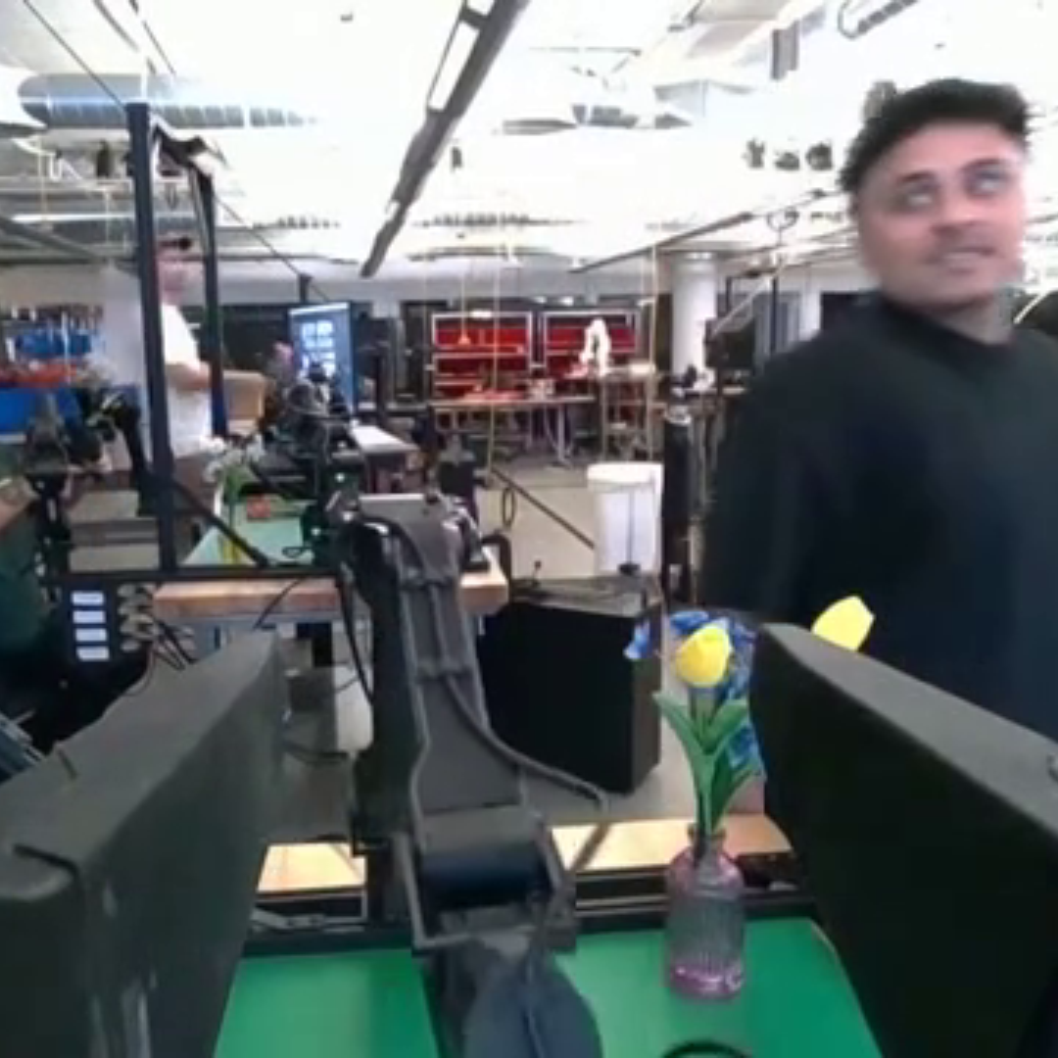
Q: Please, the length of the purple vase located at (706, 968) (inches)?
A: It's about 4.9in long.
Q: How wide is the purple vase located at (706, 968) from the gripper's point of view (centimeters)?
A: Probably around 5.8cm.
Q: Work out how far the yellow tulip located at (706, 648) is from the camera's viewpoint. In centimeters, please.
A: About 64.1cm.
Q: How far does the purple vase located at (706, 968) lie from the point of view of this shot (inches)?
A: Looks like 29.4in.
